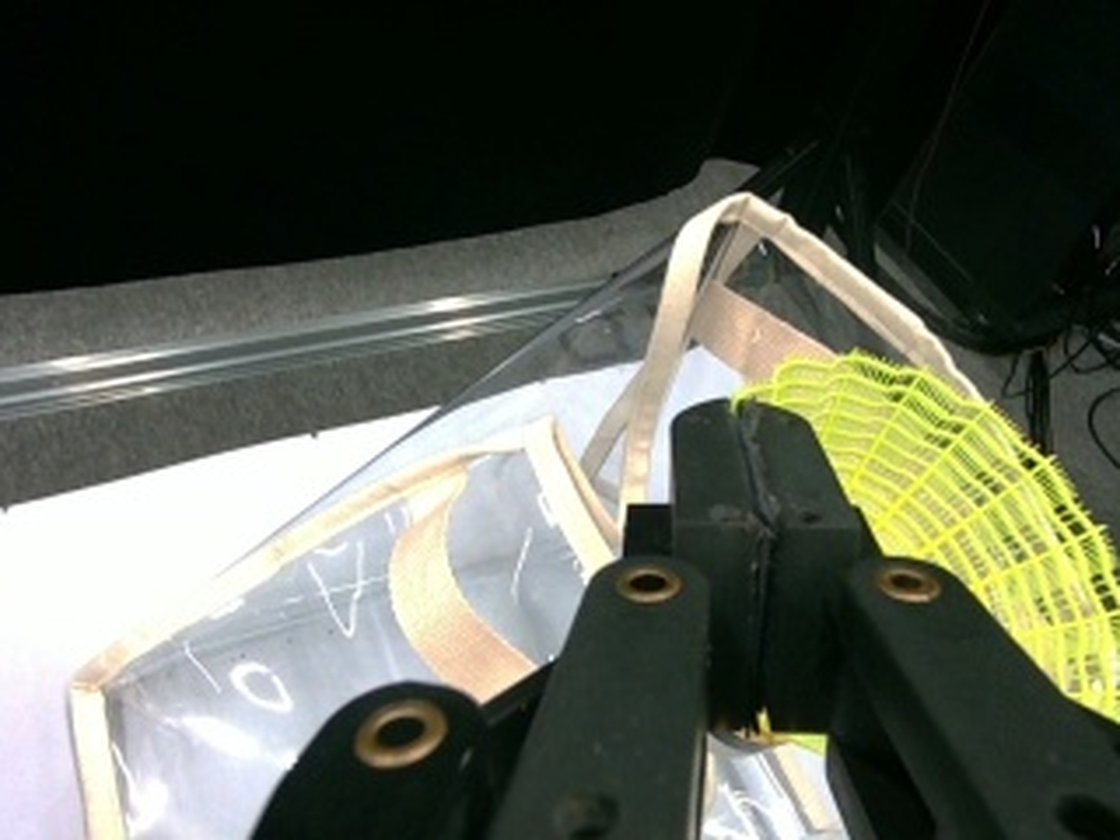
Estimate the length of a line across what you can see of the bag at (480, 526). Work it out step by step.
True size ≈ 32.9 cm
Edges: (81, 777), (870, 283)
Apparent size = √((870 − 81)² + (777 − 283)²) = 931 px
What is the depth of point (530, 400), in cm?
27.9
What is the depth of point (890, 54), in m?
1.20
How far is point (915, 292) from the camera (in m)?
1.62
